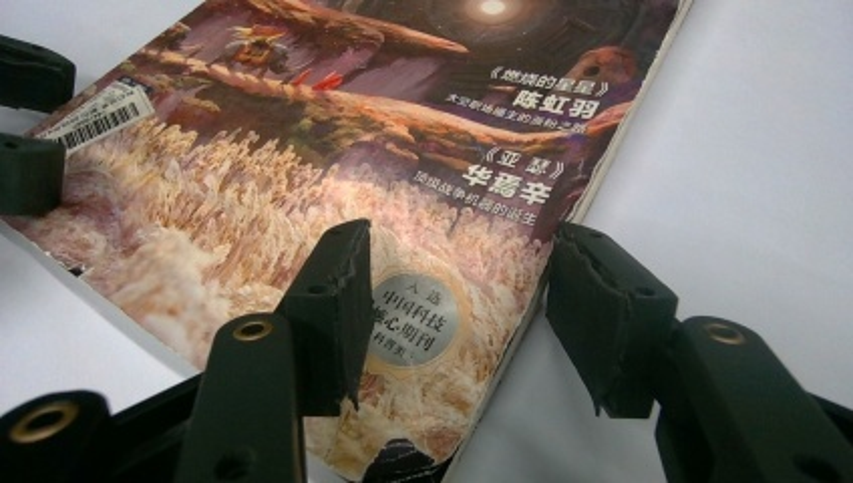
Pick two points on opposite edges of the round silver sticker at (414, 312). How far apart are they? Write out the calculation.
Actual span ~ 2.0 cm
Edges: (414, 274), (414, 365)
Apparent span = 365 - 274 = 91 px
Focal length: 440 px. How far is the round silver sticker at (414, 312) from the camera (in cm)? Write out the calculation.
Depth = focal length * actual span / apparent span = 440 * 2.0 / 91 = 9.7 cm
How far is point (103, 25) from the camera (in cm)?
20.0
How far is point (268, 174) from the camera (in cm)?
12.5
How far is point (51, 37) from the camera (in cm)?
19.9
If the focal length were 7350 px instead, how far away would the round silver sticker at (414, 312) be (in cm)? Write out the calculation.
Depth = focal length * actual span / apparent span = 7350 * 2.0 / 91 = 161.5 cm
